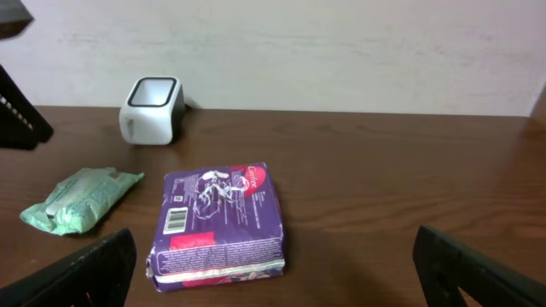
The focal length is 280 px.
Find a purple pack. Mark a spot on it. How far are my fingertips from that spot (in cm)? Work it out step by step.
Where the fingertips would meet: at (269, 254), depth: about 9.5 cm
Purple pack: at (217, 246), depth: about 22.1 cm
Forward = object depth - fingertip depth = 22.1 - 9.5 = 12.6 cm
Right of the fingertips: about -4.3 cm
Down from the fingertips: about 4.1 cm
Straight-line distance = sqrt(forward^2 + right^2 + down^2) = sqrt(12.6^2 + (-4.3)^2 + 4.1^2) = 13.9 cm
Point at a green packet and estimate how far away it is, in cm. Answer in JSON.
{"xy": [86, 194], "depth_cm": 31.3}
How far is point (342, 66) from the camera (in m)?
0.546
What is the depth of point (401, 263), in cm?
27.6
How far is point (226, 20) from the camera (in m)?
0.509
